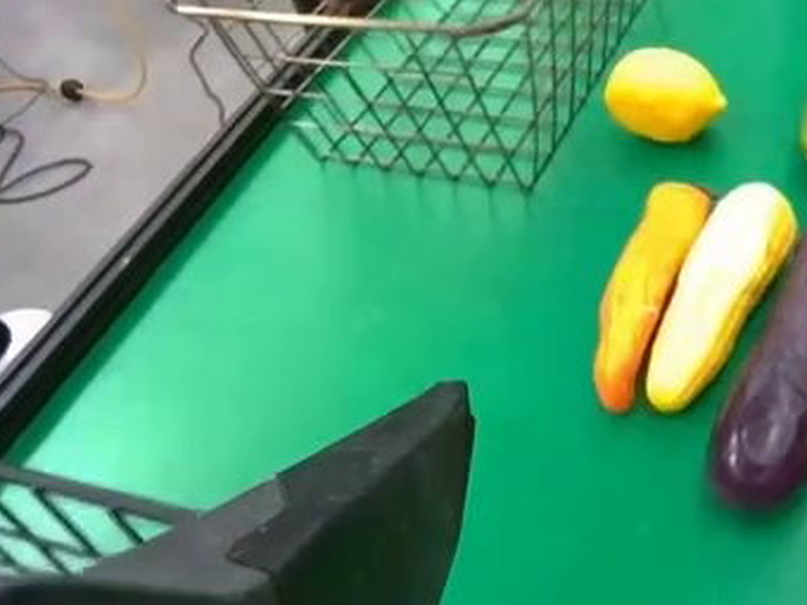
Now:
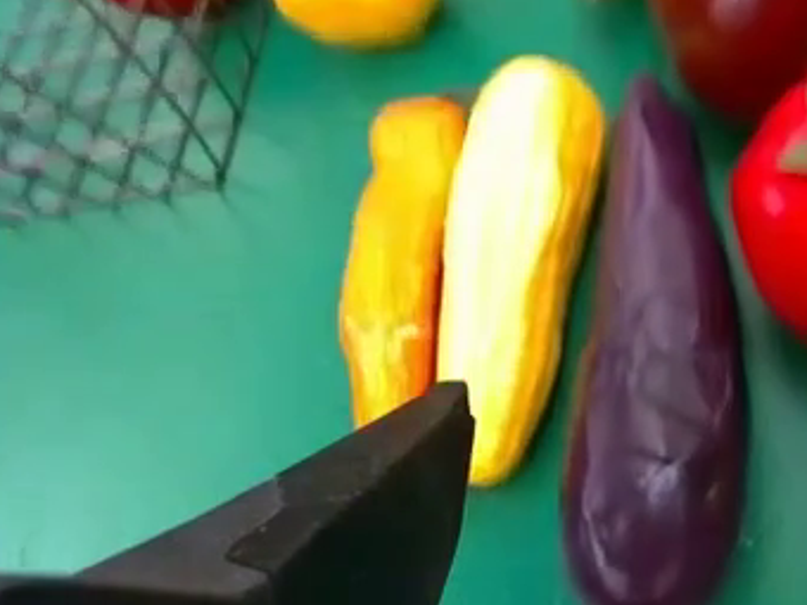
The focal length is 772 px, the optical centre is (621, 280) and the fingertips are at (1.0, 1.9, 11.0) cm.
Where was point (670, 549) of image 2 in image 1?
[775, 458]
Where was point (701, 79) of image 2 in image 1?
out of view
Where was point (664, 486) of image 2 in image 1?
[782, 426]
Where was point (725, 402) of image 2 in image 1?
out of view
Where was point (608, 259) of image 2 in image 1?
[781, 305]
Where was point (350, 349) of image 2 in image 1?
[607, 311]
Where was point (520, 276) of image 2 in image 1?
[726, 300]
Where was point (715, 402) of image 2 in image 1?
out of view
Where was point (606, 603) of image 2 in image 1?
[725, 481]
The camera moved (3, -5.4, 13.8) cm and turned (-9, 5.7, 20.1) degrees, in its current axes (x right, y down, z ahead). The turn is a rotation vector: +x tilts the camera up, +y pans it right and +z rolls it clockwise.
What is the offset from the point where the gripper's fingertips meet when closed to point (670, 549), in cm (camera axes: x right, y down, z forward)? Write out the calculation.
In image 1: (775, 458)
Lens distortion: small
Without the rotation = (775, 458) rotated by (9, -5.7, -20.1) degrees = (725, 286)
Shift in y = 286 − 549 = -263 px
Pixels from centre = 286 − 280 = 6 px
Depth = (focal length × move down − pixels from centre × move ahead) / shift = (772 × (-5.4) − 6 × 13.8) / (-263) = (-4168.8 − 82.8) / (-263) = -4251.6 / (-263) = 16.2 cm
Right of the camera = (x − centre x) × depth / focal length = (670 − 621) × 16.2 / 772 = 1.0 cm
Down from the camera = (y − centre y) × depth / focal length = (549 − 280) × 16.2 / 772 = 5.6 cm
Offset = (right, down, depth) − fingertips = (1.0, 5.6, 16.2) − (1.0, 1.9, 11.0) = (0.0, 3.7, 5.2) cm
Between the fingers? no
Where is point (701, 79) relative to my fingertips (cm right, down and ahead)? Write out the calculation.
In image 1: out of view, so can't triangulate
Estimated depth ≈ 21.4 cm
Right of the camera = (x − centre x) × depth / focal length = (701 − 621) × 21.4 / 772 = 2.2 cm
Down from the camera = (y − centre y) × depth / focal length = (79 − 280) × 21.4 / 772 = -5.6 cm
Offset = (right, down, depth) − fingertips = (2.2, -5.6, 21.4) − (1.0, 1.9, 11.0) = (1.2, -7.5, 10.4) cm
Between the fingers? no
